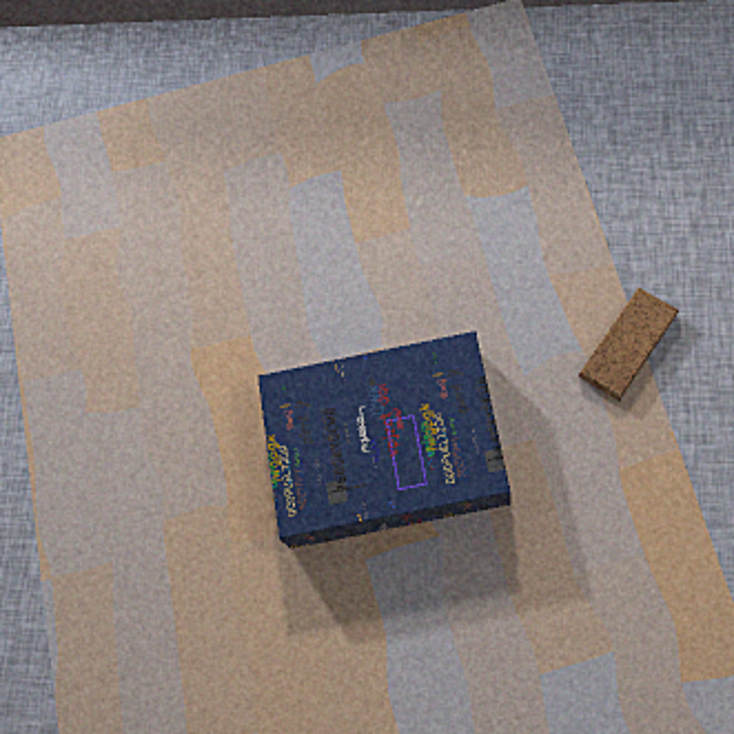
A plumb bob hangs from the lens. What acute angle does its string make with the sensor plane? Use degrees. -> 67
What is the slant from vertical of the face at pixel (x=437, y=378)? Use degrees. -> 90
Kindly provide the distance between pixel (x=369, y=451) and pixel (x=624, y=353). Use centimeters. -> 13.8
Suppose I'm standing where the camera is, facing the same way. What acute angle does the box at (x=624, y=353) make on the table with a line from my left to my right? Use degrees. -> 54
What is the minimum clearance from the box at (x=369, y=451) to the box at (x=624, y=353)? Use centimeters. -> 4.7
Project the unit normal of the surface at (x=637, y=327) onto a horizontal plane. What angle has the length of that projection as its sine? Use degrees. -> 0
